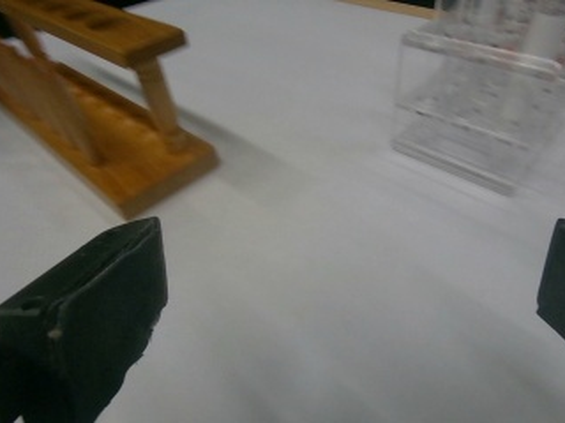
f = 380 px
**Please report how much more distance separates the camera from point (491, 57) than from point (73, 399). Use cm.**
11.4

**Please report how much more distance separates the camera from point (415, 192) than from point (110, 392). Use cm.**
14.8

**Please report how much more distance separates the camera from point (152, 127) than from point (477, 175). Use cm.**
5.1

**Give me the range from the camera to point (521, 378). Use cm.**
13.6

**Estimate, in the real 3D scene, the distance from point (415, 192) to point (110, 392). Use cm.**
18.7

